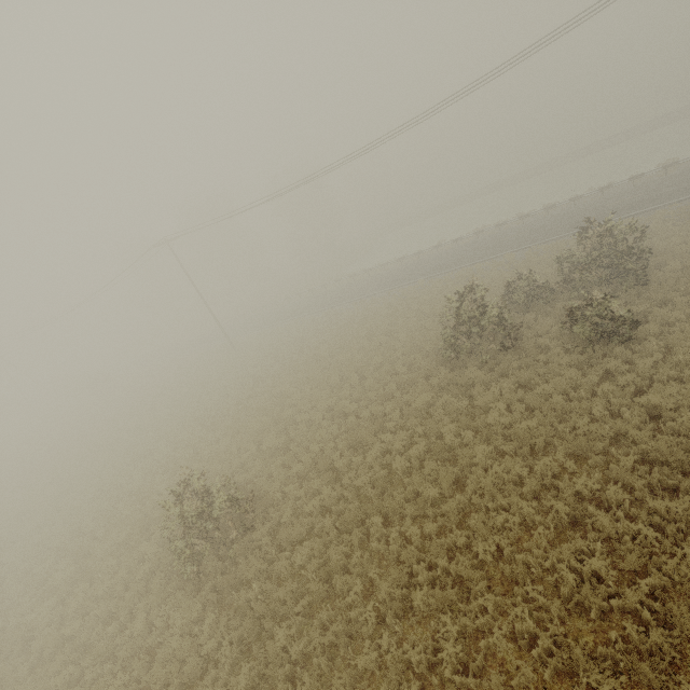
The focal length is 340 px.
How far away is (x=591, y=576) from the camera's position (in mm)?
7176

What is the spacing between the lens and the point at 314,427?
16.1 meters

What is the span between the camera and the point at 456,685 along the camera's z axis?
650 cm

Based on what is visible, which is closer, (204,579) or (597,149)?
(204,579)

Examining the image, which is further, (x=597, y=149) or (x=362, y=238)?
(x=362, y=238)

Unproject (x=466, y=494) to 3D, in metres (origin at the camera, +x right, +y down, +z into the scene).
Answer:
(3.48, 4.28, 9.90)

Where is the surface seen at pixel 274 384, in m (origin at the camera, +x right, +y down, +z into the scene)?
(-4.62, 2.57, 22.55)

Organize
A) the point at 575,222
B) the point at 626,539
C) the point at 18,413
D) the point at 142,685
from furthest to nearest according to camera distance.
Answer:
the point at 18,413 → the point at 575,222 → the point at 142,685 → the point at 626,539

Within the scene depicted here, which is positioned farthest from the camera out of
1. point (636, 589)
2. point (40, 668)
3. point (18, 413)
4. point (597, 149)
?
point (18, 413)

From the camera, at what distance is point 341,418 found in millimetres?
16047

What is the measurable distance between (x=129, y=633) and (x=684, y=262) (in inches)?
1001

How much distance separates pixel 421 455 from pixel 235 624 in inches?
287

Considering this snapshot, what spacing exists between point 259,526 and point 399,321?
1536 cm

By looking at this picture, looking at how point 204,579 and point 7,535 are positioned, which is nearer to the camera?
point 204,579

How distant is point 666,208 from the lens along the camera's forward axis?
21469 millimetres
